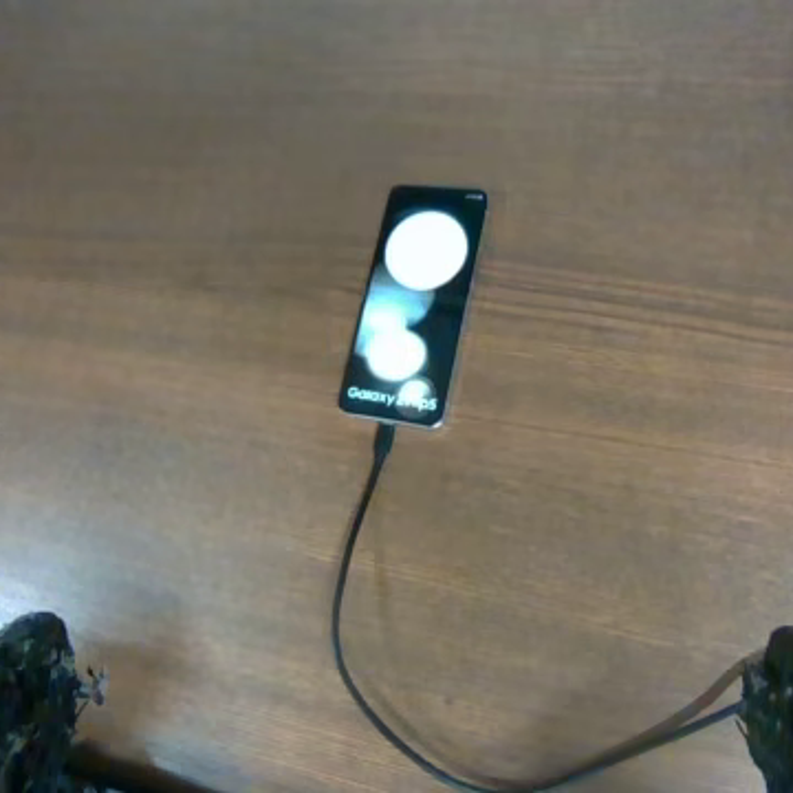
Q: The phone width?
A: 0.072 meters
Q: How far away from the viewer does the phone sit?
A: 0.467 meters
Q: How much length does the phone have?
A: 0.168 meters
